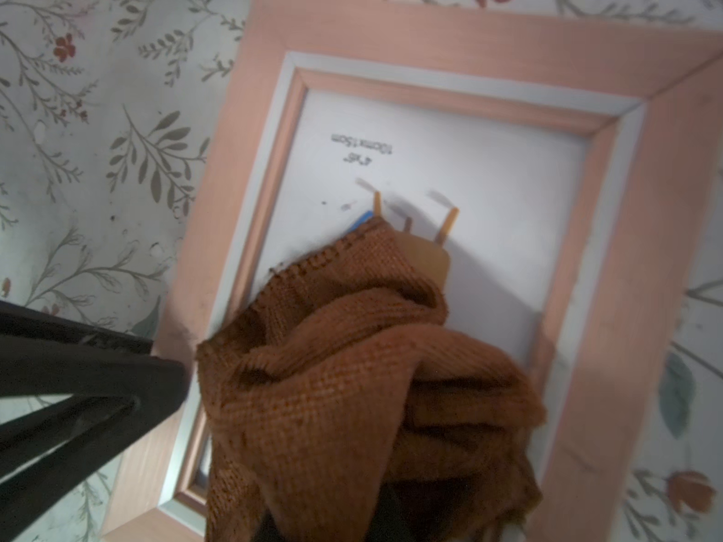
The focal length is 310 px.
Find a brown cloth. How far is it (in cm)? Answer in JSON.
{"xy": [352, 429], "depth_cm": 6.8}
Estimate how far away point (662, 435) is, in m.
0.09
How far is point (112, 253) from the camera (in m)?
0.14
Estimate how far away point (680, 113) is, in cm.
8.7
